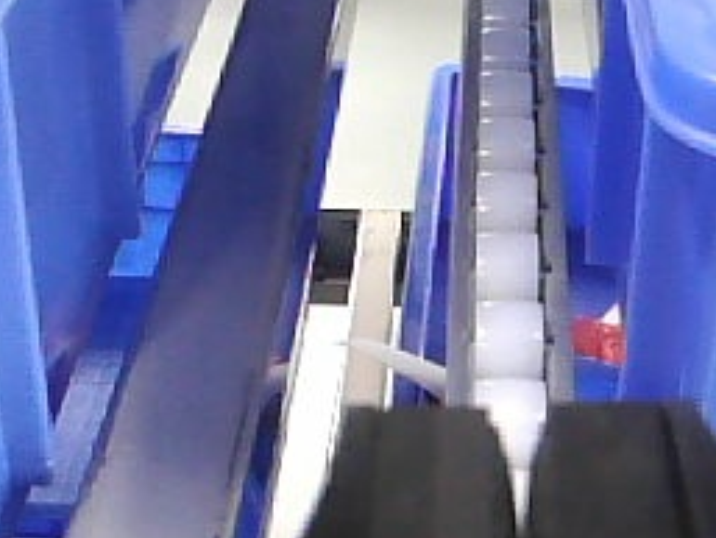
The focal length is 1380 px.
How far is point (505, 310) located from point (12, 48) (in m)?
0.196

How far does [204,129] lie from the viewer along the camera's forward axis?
0.490 m

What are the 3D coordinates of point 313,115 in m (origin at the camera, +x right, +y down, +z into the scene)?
(-0.016, -0.055, 0.494)

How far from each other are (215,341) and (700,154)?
6.60 inches

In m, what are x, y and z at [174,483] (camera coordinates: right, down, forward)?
(-0.044, 0.051, 0.351)

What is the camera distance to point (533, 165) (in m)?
0.514

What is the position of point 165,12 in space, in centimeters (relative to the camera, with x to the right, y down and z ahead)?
(-6.9, -9.2, 50.1)

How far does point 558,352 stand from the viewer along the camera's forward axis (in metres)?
0.428

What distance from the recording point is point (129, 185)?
43.4 cm

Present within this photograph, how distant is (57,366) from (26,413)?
0.127 feet

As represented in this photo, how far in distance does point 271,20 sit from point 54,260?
0.681 ft

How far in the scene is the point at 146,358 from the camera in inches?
15.38

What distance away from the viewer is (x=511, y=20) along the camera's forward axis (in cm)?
59.7

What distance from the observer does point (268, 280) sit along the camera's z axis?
0.416m

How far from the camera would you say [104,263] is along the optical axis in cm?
43.6

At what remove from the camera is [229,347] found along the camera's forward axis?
1.283 feet

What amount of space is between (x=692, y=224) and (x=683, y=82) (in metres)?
0.048
